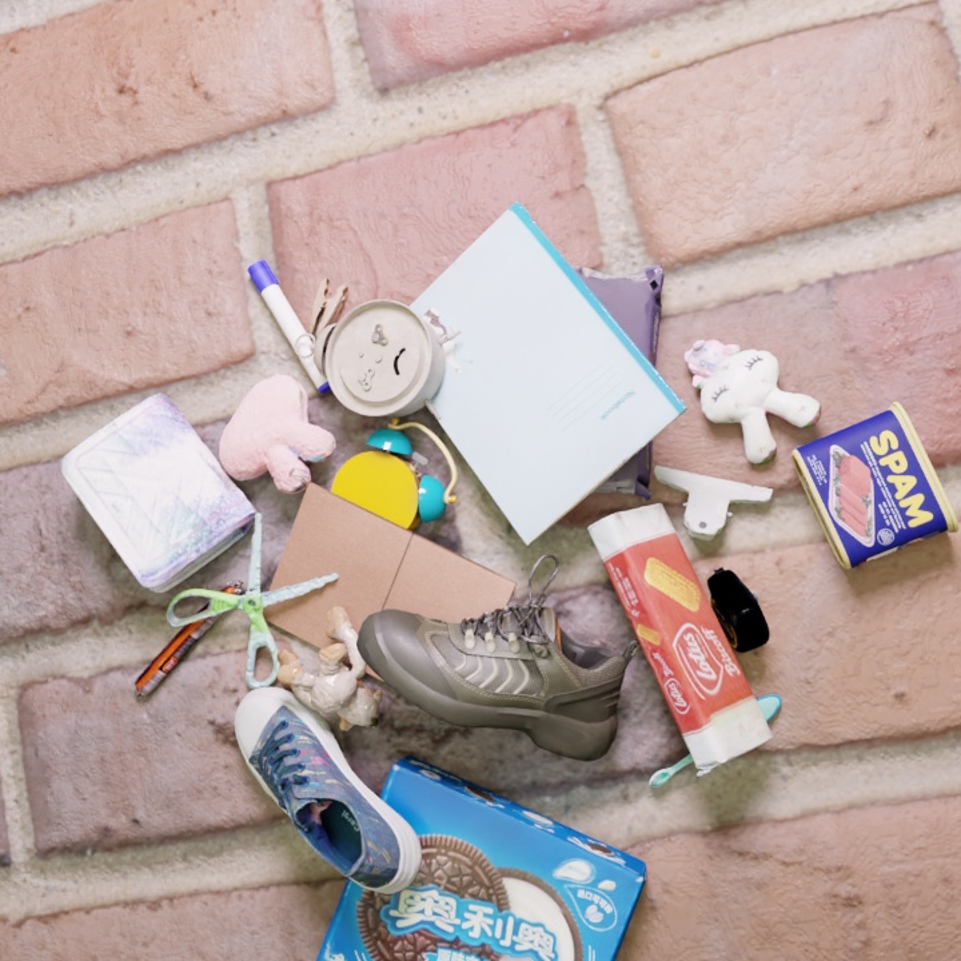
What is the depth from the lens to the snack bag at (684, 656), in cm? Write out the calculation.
Opposite edges: (634, 508), (745, 753)
True size across the view ≈ 22.6 cm
Size in pixels = √((745 - 634)² + (753 - 508)²) = 269 px
Focal length ≈ 1220 px
Distance = focal length × true size / size in pixels = 1220 × 22.6 / 269 = 102.5 cm
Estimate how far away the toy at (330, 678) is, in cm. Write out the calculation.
Opposite edges: (282, 650), (348, 730)
True size across the view ≈ 9.4 cm
Size in pixels = √((348 - 282)² + (730 - 650)²) = 104 px
Distance = focal length × true size / size in pixels = 1220 × 9.4 / 104 = 110.3 cm
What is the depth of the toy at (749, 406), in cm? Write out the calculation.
Opposite edges: (685, 352), (776, 448)
True size across the view ≈ 11.5 cm
Size in pixels = √((776 - 685)² + (448 - 352)²) = 132 px
Distance = focal length × true size / size in pixels = 1220 × 11.5 / 132 = 106.3 cm
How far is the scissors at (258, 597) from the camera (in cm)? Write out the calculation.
Opposite edges: (337, 574), (248, 687)
True size across the view ≈ 13.4 cm
Size in pixels = √((337 - 248)² + (687 - 574)²) = 144 px
Distance = focal length × true size / size in pixels = 1220 × 13.4 / 144 = 113.5 cm
